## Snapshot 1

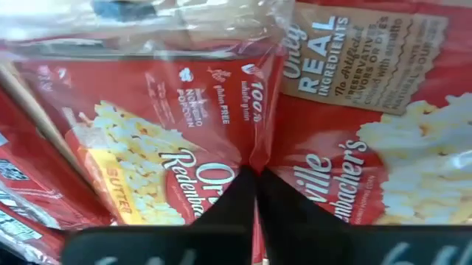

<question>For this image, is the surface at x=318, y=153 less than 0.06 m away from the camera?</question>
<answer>no</answer>
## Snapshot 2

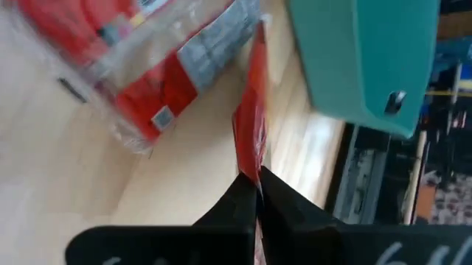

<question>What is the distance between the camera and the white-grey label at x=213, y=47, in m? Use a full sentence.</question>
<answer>From where the picture was taken, the white-grey label at x=213, y=47 is about 0.183 m away.</answer>
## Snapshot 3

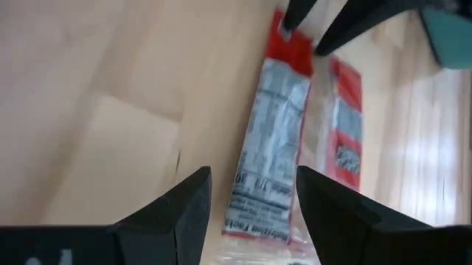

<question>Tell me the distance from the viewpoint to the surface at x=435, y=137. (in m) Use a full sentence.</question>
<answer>The distance between the camera and the surface at x=435, y=137 comes out to 0.315 m.</answer>
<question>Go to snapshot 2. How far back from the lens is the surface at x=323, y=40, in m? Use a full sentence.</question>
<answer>The surface at x=323, y=40 appears at a camera distance of 0.269 m.</answer>
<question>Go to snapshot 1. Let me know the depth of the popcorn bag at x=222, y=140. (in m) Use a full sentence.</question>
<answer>The estimated depth of the popcorn bag at x=222, y=140 from the camera is 0.102 m.</answer>
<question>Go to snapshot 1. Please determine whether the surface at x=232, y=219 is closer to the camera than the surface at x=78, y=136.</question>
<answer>yes</answer>
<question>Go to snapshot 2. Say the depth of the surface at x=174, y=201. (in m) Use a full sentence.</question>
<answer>Judging by eye, the surface at x=174, y=201 is 0.190 m from the camera.</answer>
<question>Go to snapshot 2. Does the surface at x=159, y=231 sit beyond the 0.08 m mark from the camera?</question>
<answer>no</answer>
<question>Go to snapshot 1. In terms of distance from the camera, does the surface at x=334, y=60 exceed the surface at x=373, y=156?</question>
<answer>no</answer>
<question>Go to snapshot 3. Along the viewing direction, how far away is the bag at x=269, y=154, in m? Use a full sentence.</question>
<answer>Looking through the camera, the bag at x=269, y=154 is about 0.154 m away.</answer>
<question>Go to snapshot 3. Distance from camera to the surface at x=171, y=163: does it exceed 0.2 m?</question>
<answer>no</answer>
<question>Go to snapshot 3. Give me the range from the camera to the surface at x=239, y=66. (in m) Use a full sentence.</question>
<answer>The z-distance from the camera to the surface at x=239, y=66 is 0.155 m.</answer>
